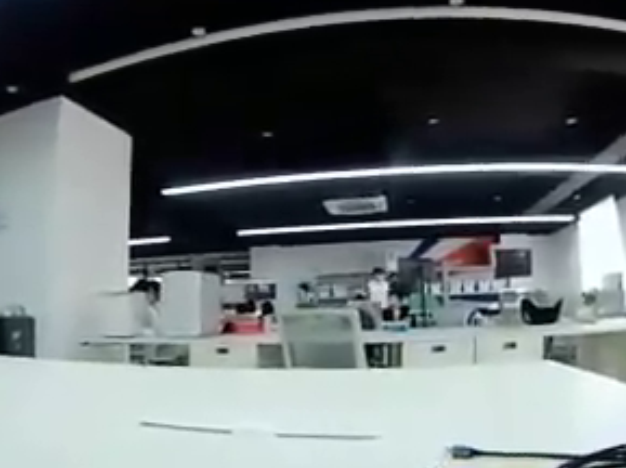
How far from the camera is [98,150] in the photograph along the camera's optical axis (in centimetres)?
348.2

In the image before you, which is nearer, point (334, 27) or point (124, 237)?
point (334, 27)

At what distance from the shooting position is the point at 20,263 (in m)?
2.789

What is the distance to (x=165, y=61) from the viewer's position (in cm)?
310.2

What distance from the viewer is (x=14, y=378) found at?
82.0 cm

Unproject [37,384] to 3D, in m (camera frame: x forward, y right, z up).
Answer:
(0.762, -0.544, -0.302)

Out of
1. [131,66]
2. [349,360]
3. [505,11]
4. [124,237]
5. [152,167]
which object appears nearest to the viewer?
[349,360]

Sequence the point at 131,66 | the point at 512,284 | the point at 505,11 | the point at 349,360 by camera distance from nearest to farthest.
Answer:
1. the point at 349,360
2. the point at 505,11
3. the point at 131,66
4. the point at 512,284

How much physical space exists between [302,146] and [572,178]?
3673 mm

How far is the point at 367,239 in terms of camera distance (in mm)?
5591

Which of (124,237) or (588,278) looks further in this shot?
(588,278)

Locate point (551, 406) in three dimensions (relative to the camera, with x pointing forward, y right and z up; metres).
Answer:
(0.558, 0.354, -0.224)

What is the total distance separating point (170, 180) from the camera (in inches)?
200.18

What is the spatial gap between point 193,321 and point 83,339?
3.504 feet

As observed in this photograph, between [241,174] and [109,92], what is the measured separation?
2005 millimetres

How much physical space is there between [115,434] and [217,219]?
16.132 feet

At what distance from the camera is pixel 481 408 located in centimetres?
59.4

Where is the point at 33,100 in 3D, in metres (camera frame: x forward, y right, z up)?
(3.083, -2.164, 1.152)

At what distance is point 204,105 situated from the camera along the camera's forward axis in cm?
377.6

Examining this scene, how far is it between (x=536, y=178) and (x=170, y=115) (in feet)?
14.555

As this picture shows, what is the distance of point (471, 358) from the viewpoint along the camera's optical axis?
2.331 m

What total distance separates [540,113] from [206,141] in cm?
336.5

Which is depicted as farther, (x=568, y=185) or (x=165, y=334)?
(x=568, y=185)
